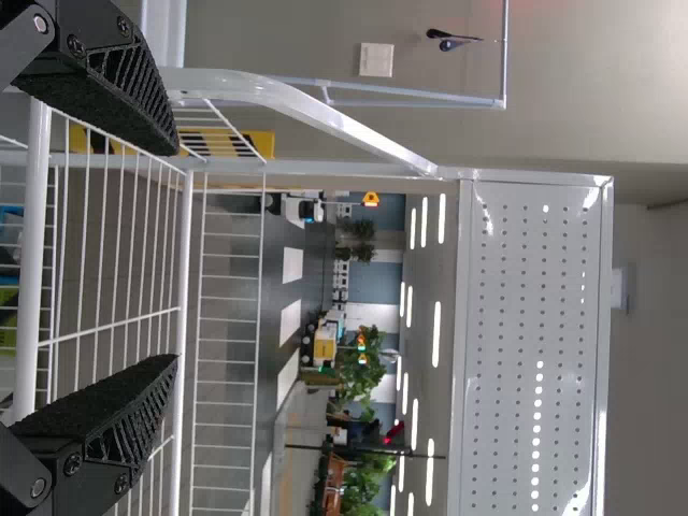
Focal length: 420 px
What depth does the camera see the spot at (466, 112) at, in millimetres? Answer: 1512 millimetres from the camera.
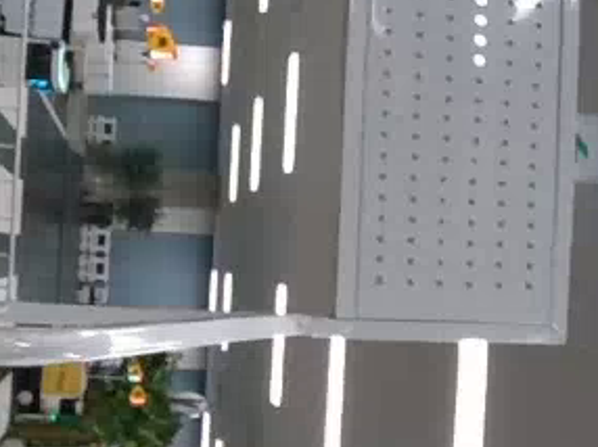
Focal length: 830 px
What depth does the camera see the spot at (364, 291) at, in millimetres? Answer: 639 millimetres from the camera.
